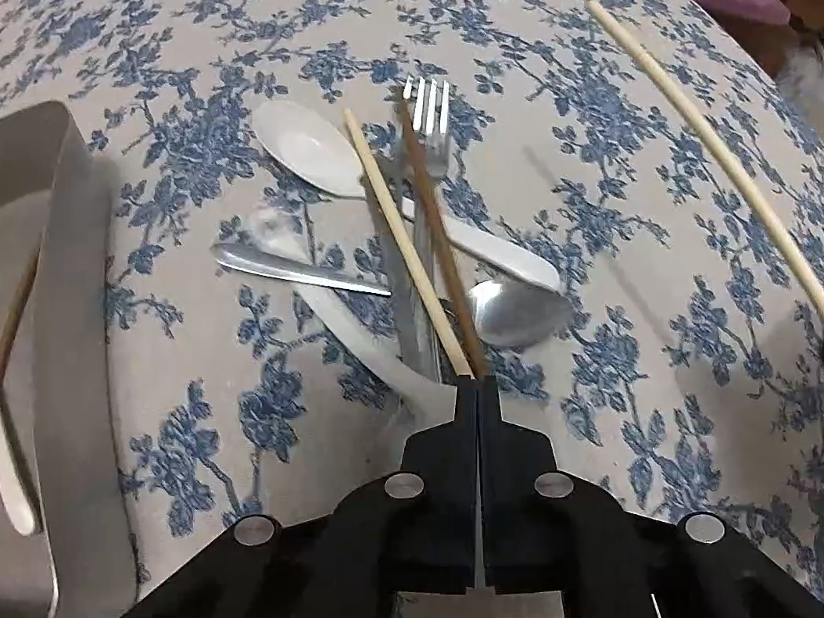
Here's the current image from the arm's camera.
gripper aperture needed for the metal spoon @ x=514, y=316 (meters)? About 0.027 meters.
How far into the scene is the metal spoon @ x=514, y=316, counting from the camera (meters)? About 0.188 meters.
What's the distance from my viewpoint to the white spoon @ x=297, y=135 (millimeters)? About 209 millimeters.
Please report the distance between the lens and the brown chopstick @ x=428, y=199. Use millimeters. About 201 millimeters.
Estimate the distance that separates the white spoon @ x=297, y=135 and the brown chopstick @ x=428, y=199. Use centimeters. About 7.3 centimeters.
